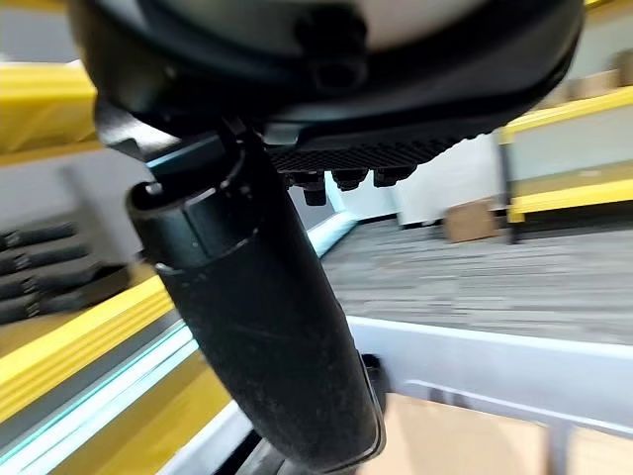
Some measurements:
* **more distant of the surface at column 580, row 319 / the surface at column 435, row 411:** the surface at column 580, row 319
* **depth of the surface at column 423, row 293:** 53 inches
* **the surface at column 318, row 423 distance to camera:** 3 inches
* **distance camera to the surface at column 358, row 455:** 4 inches
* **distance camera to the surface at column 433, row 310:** 47 inches
